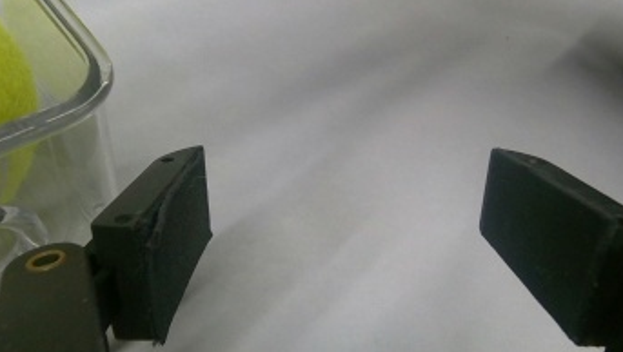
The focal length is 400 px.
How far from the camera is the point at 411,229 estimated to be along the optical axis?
0.156m

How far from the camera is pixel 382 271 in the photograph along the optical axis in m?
0.145

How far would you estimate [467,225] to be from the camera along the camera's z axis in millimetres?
165

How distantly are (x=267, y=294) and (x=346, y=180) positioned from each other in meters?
0.055

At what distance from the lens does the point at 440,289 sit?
148 millimetres

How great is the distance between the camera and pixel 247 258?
132 millimetres

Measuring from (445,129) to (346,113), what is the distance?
51mm

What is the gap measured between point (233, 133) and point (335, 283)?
6.8cm

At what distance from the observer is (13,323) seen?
0.165 ft

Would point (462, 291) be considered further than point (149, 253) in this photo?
Yes

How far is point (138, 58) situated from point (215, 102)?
0.036 m

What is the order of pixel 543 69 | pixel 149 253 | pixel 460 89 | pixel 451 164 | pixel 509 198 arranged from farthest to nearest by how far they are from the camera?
1. pixel 543 69
2. pixel 460 89
3. pixel 451 164
4. pixel 509 198
5. pixel 149 253

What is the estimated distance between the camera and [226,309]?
0.123 metres

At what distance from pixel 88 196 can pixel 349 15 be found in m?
0.156

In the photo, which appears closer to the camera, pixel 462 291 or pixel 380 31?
pixel 462 291

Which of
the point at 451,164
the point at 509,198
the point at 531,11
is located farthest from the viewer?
the point at 531,11

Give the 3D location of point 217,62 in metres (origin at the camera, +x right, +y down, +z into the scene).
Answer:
(-0.041, -0.049, 0.168)

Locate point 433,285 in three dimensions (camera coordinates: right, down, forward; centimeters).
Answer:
(4.5, 4.1, 14.8)

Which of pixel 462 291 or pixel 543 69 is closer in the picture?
pixel 462 291

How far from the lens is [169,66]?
0.525 ft

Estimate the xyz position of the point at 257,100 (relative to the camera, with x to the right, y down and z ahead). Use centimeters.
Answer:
(-2.3, -3.2, 16.5)

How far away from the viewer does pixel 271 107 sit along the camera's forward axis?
16.5 cm

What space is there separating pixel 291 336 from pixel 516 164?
0.273 feet
